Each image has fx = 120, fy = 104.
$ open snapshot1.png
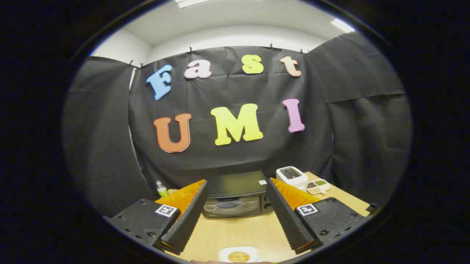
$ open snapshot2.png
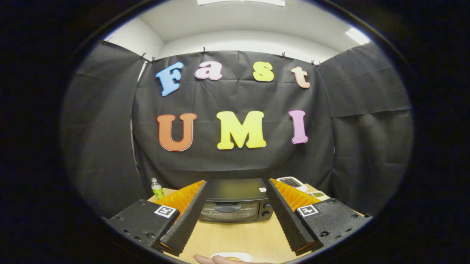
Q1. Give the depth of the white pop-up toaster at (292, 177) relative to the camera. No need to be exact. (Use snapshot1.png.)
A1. 0.54 metres, roughly.

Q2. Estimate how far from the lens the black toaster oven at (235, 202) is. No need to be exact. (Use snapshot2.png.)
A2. The depth is 0.37 metres.

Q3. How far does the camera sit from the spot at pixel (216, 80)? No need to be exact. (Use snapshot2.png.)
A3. 0.90 metres, roughly.

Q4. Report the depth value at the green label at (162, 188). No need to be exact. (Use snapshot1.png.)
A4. Close to 0.51 metres.

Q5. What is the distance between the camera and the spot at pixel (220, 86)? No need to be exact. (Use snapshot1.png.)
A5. I'd say 0.86 metres.

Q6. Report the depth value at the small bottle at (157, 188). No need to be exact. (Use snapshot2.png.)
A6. Roughly 0.48 metres.

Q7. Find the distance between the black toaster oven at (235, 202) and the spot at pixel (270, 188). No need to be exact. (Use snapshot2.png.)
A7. Around 0.34 metres.

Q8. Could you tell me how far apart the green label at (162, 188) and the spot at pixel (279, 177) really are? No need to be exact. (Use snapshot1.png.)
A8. Looks like 0.65 metres.

